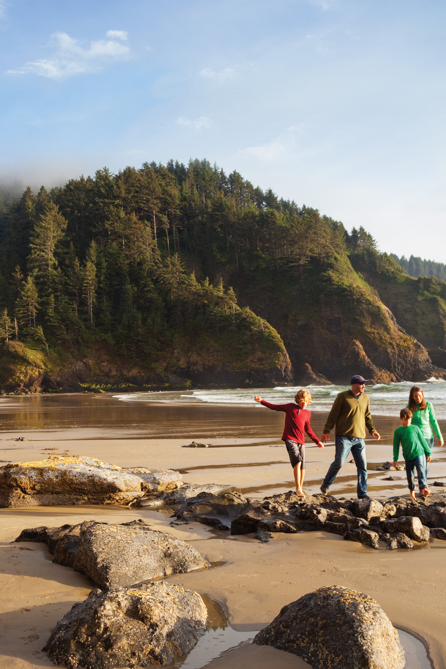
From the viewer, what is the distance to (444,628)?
498cm

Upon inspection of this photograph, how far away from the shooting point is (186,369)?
235ft

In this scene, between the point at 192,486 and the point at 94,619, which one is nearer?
the point at 94,619

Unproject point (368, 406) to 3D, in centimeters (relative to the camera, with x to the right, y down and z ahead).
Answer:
(237, 120, 1022)

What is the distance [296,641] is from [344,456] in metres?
5.77

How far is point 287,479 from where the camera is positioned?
39.4 ft

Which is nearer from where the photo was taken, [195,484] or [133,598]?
[133,598]

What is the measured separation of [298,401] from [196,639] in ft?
19.8

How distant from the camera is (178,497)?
9.83 meters

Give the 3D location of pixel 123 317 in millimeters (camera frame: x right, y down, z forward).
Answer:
(-12800, -2016, 75180)

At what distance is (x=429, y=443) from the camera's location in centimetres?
1033

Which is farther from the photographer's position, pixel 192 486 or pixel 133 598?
pixel 192 486

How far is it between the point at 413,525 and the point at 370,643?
3958 mm

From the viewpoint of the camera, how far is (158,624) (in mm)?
4391

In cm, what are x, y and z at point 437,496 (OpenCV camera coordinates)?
(336, 256, 999)

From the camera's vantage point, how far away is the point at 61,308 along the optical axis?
71.8 m

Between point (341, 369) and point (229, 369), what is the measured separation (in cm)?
1598

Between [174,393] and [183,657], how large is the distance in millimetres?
51152

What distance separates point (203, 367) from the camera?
235ft

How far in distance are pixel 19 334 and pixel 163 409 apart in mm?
40865

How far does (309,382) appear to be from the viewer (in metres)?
73.0

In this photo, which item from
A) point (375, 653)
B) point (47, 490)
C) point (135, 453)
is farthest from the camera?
point (135, 453)

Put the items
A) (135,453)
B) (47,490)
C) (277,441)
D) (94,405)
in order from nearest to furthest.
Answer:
(47,490) → (135,453) → (277,441) → (94,405)
